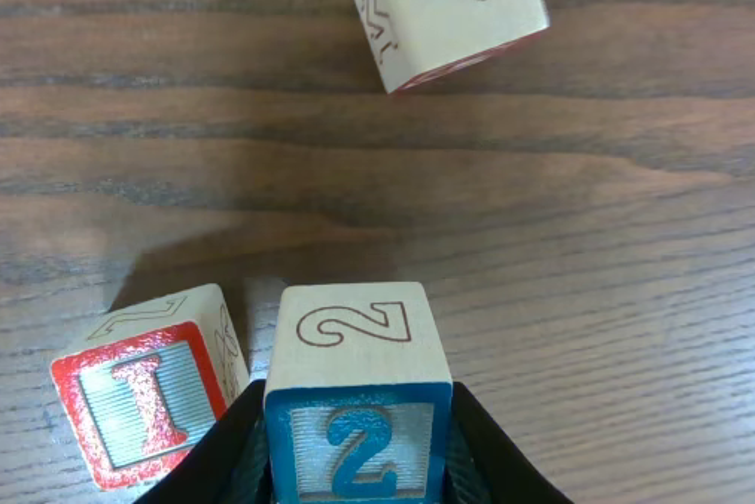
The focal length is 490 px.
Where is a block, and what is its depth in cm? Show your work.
Pixel: (358, 392)
Edges: (265, 393), (451, 393)
Span in pixels = 451 - 265 = 186 px
Physical span ~ 2.9 cm
Distance = focal length * physical span / span in pixels = 490 * 2.9 / 186 = 7.6 cm
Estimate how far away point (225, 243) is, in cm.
12.2
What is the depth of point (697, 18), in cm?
13.0
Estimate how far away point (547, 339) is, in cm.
13.8
